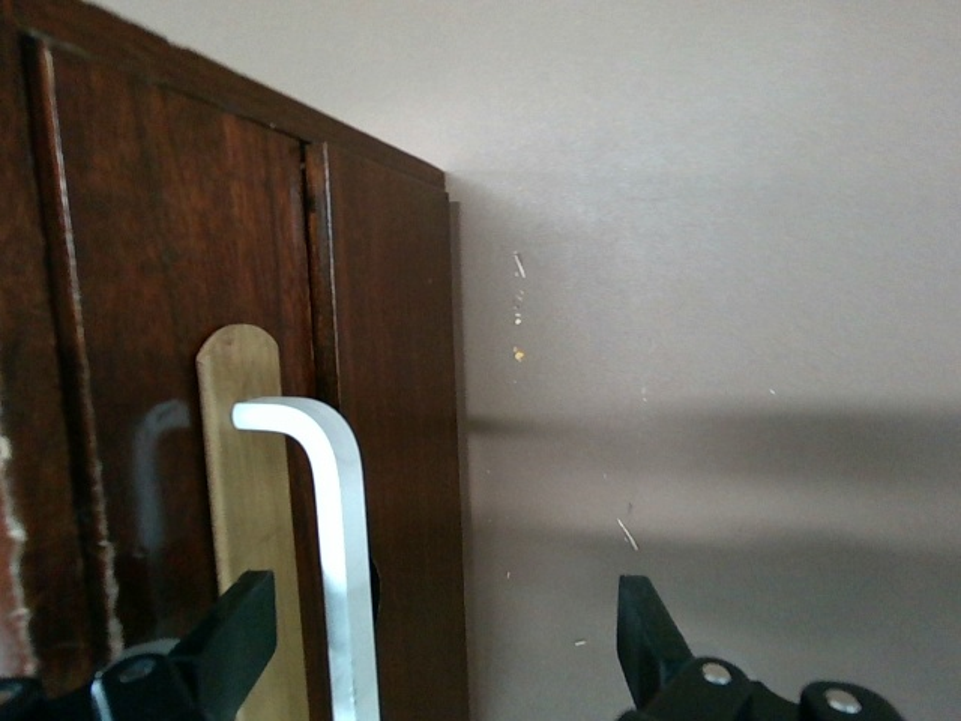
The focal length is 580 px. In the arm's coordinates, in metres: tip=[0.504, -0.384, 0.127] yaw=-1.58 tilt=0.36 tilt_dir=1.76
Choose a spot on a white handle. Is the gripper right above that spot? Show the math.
White handle: pixel (305, 419)
Where the gripper would land: (558, 450)
Error right in the picture ≈ -0.031 m
Error up in the picture ≈ 0.051 m
Picture right, in the arm's axes = (cos(yaw), sin(yaw)) = (cos(-1.58), sin(-1.58)) = (-0.009, -1.000)
Picture up, in the arm's axes = (-sin(yaw), cos(yaw)) = (1.000, -0.009)
Move = error right * picture right + error up * picture up = -0.031 * (-0.009, -1.000) + 0.051 * (1.000, -0.009) = (0.051, 0.031) m
Target = tip + move = (0.504, -0.384) + (0.051, 0.031) = (0.555, -0.353) m
Distance to move = sqrt(0.051^2 + 0.031^2) = 0.060 m
Lined up (within 0.02 m)? 0.060 >= 0.02, so no
